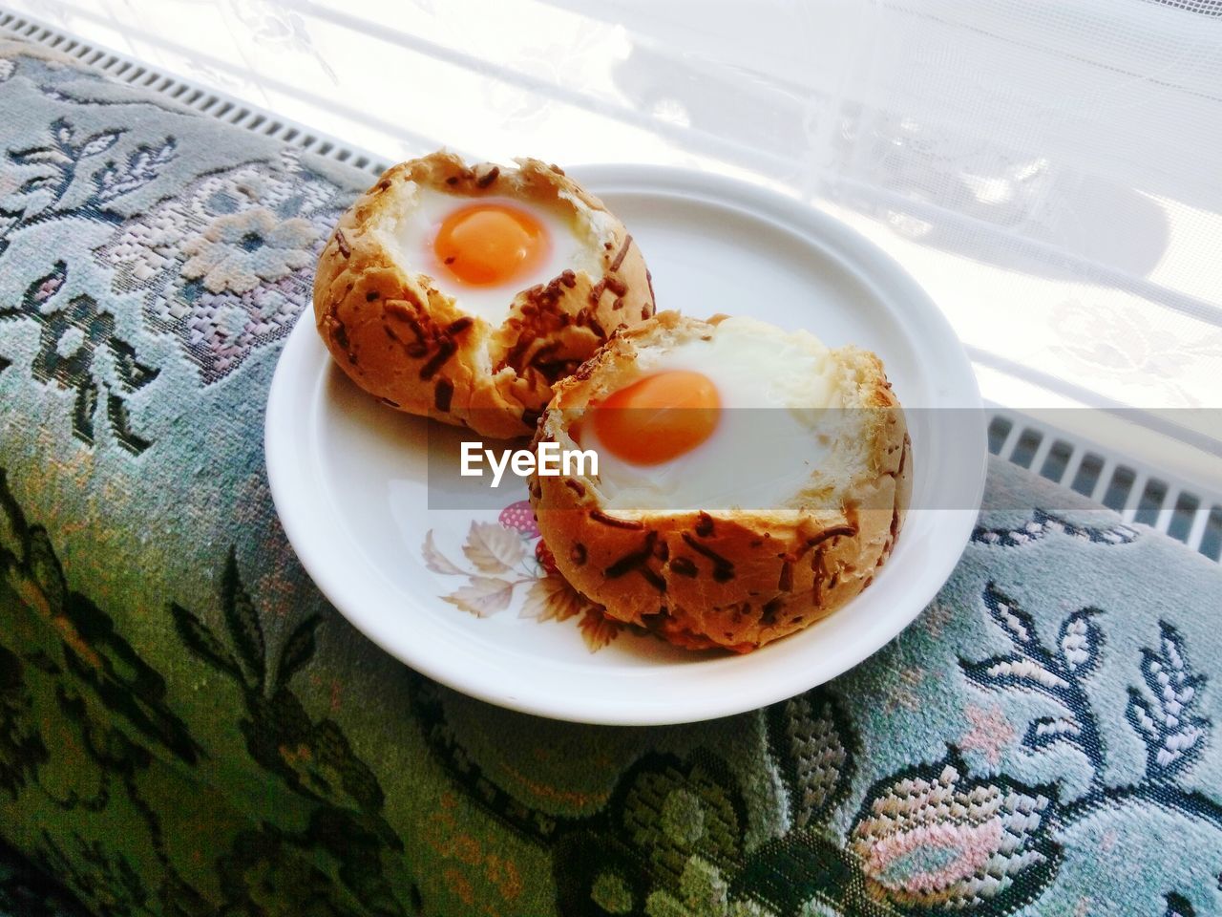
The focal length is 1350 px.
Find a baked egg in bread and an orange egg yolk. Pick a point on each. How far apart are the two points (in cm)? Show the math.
Baked egg in bread: at (725, 477), depth ≈ 35.1 cm
Orange egg yolk: at (658, 417), depth ≈ 35.8 cm
Offset in the image plane ≈ 2.3 cm
Depth offset = 35.8 − 35.1 = 0.7 cm
Total distance = √(offset in the image plane² + depth offset²) = √(2.3² + 0.7²) = 2.4 cm
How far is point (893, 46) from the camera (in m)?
0.404
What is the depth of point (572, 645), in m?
0.346
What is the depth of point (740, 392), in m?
0.366
